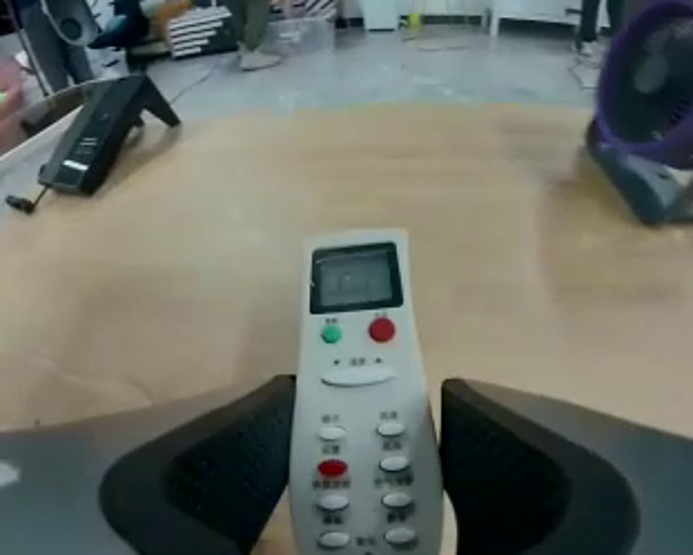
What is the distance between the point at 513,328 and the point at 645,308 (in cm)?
10.3

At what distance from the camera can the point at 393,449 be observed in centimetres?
8.6

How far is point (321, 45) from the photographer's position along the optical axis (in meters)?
2.09

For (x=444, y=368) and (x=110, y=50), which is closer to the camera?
(x=444, y=368)

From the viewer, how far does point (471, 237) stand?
25.7 centimetres

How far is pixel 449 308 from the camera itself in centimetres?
22.1

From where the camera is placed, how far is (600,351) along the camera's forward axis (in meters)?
0.18

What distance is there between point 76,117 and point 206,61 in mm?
2765

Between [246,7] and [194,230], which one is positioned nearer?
[194,230]

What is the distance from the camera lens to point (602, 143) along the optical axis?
283 millimetres

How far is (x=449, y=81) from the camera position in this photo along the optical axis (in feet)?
5.11

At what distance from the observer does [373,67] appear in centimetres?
180.6

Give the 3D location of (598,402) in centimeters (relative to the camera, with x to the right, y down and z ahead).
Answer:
(14.3, 7.8, 16.5)

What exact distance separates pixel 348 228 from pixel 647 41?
0.32 m

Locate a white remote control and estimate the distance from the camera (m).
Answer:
(355, 382), 0.098 m

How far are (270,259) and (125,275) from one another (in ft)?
0.45

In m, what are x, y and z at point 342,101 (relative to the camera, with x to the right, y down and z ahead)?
(-0.032, -0.868, 1.523)

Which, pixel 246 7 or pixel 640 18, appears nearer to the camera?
pixel 640 18
